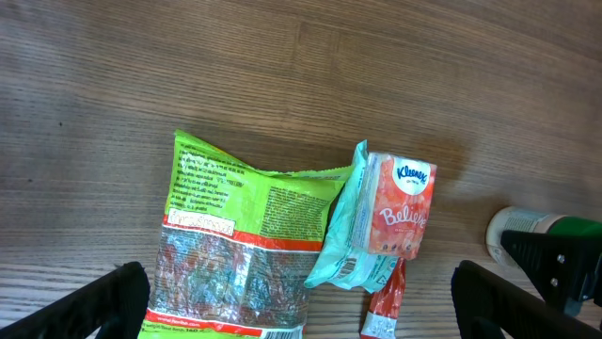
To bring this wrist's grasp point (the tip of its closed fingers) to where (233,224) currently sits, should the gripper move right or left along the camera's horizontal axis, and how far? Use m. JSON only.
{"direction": "left", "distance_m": 0.051}

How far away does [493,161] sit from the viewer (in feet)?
1.074

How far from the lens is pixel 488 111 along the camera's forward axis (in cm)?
32.3

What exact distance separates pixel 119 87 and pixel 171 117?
1.66 inches

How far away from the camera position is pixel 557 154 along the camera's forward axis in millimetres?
352

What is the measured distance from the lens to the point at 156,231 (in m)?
0.241

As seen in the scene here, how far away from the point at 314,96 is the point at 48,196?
21.9 cm

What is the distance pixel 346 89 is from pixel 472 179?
16.8 centimetres

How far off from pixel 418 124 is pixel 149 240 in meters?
0.262

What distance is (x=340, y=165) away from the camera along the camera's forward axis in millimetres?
280

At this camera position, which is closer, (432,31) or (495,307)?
(495,307)

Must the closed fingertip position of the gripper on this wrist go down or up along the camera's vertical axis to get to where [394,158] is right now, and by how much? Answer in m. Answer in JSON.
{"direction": "up", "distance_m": 0.042}

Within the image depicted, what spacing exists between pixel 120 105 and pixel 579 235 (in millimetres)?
377

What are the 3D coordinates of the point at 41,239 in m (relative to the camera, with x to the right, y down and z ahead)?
(-0.190, 0.051, 0.220)

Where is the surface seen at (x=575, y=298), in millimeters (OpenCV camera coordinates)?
(202, 95, 224)

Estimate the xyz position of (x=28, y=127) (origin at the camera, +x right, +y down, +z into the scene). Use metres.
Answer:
(-0.194, -0.030, 0.215)

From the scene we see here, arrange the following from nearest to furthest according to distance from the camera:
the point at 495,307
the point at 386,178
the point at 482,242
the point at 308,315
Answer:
the point at 495,307 < the point at 386,178 < the point at 308,315 < the point at 482,242

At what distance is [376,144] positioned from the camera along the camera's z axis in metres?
0.289

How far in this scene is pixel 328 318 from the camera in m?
0.286

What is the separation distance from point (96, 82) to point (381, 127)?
0.238m

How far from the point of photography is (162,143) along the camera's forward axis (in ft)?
0.784

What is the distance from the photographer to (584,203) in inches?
14.50

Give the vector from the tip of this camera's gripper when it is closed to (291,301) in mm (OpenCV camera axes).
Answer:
(-8, 72, 150)

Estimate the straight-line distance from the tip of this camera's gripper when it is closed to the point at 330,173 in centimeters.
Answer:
14.8

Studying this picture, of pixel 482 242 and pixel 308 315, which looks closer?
pixel 308 315

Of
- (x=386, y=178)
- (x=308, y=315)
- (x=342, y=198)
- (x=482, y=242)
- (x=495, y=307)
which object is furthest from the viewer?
(x=482, y=242)

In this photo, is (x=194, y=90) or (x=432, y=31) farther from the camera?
(x=432, y=31)
